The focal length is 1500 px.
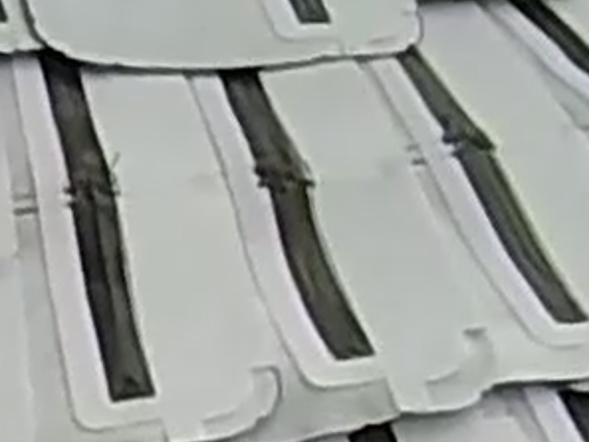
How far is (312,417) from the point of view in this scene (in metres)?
0.363

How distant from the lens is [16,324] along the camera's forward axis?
1.227ft

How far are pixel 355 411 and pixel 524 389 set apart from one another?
4.7 cm

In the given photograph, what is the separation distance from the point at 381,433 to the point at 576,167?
13.3cm

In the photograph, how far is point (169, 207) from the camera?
41.4 cm

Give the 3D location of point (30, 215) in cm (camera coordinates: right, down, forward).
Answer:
(-7.1, -0.1, 40.3)

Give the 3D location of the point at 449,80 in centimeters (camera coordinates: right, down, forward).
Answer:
(4.9, -4.5, 48.3)

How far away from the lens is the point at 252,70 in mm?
467

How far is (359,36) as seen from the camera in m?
0.475

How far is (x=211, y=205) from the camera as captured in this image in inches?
16.37

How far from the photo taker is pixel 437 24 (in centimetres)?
50.0

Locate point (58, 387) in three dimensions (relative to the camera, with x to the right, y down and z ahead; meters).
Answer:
(-0.057, 0.040, 0.361)

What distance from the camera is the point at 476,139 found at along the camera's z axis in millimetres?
448

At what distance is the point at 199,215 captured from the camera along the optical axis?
16.26 inches

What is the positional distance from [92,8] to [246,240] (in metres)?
0.105

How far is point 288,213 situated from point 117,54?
0.259ft
